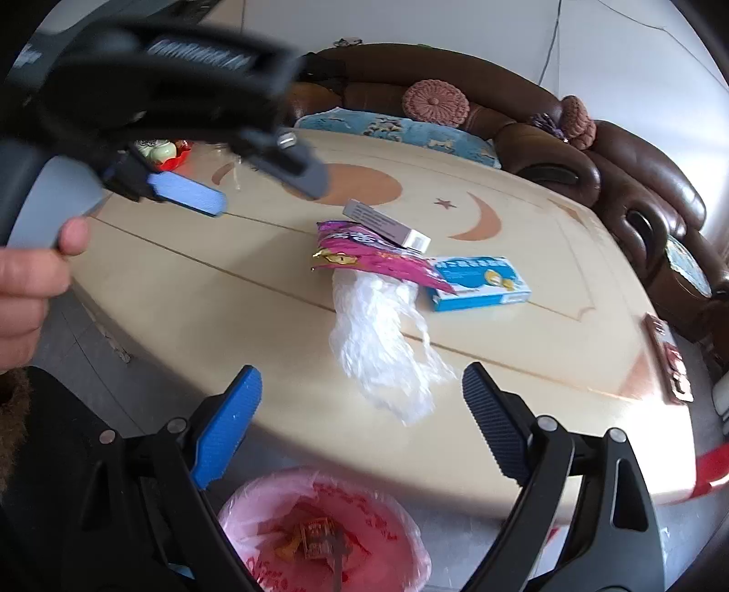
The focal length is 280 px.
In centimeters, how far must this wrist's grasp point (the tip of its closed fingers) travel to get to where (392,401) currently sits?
3.7

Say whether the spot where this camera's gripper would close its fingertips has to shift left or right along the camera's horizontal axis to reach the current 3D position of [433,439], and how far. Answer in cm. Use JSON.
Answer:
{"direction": "right", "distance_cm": 4.6}

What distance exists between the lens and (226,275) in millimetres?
267

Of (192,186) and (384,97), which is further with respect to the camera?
(384,97)

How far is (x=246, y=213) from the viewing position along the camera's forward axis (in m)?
0.36

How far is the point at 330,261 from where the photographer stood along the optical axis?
0.19 m

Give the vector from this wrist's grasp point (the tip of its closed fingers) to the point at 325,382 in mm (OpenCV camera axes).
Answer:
(-30, 29, 68)

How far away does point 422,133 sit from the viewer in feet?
3.48

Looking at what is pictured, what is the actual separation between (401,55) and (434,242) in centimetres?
167.1

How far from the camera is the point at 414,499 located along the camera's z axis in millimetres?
151

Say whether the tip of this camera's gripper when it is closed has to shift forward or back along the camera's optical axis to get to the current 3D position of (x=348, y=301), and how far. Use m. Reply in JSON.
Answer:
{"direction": "forward", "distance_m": 0.045}

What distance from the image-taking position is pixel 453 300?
0.25 m

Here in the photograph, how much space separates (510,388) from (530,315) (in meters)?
0.10

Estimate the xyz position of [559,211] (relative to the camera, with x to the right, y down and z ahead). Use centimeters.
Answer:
(45.9, -19.2, 52.3)

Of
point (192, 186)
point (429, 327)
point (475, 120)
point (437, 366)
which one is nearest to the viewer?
point (192, 186)

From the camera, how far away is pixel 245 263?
11.16 inches

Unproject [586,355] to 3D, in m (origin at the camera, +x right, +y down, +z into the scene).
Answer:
(0.242, 0.068, 0.231)

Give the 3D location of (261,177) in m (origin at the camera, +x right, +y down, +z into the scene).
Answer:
(-0.187, -0.210, 0.455)

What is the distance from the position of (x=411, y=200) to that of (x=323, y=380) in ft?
1.09

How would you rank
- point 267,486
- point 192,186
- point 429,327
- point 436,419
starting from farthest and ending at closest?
point 267,486, point 429,327, point 436,419, point 192,186

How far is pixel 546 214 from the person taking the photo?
19.28 inches

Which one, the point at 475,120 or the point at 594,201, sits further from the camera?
the point at 475,120

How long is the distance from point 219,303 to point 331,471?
177 millimetres

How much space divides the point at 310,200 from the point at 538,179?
102.0cm

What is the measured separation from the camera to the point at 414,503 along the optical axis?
0.496ft

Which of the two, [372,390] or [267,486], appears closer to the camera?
[372,390]

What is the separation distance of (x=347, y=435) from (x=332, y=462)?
0.02 meters
